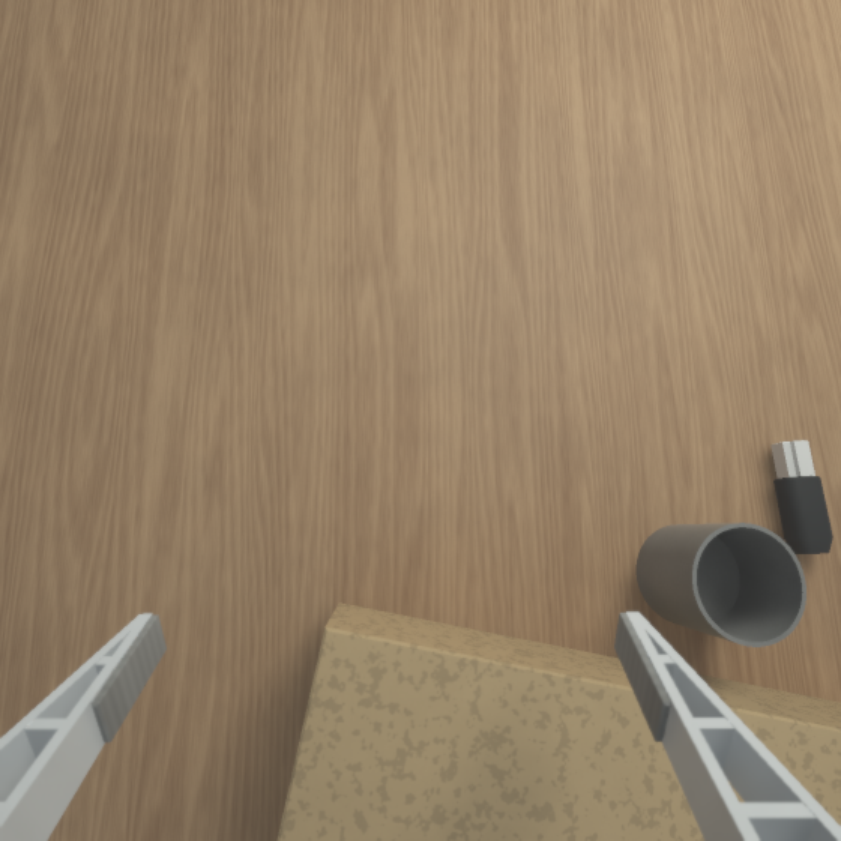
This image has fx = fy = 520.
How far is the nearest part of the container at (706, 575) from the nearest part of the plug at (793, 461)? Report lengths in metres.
0.026 m

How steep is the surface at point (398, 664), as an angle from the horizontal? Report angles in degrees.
0 degrees

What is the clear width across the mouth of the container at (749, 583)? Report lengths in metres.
0.037 m

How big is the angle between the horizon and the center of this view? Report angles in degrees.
77 degrees

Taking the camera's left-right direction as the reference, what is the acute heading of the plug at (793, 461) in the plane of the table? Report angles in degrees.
87 degrees

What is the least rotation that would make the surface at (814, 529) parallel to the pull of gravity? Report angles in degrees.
88 degrees

